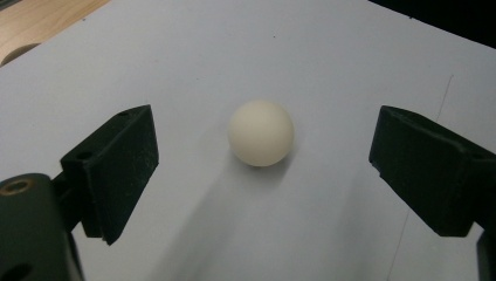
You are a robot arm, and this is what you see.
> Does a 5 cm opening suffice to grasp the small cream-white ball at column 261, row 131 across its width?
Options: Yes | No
Yes
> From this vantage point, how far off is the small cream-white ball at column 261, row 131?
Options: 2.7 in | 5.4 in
5.4 in
